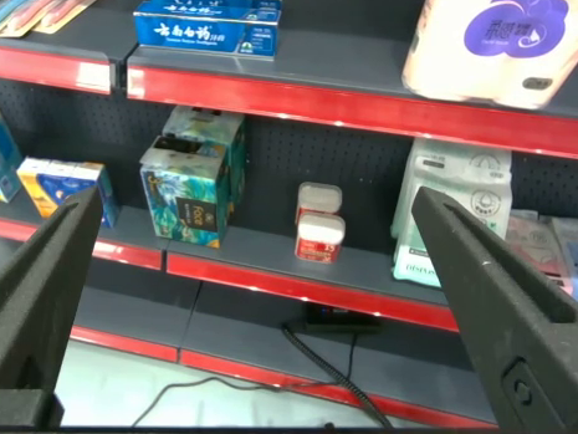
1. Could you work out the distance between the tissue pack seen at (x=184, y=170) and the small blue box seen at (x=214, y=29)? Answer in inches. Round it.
My estimate is 9 inches.
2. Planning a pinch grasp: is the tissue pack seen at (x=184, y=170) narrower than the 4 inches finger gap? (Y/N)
N
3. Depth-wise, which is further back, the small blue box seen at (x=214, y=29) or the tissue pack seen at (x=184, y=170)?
The more distant is the tissue pack.
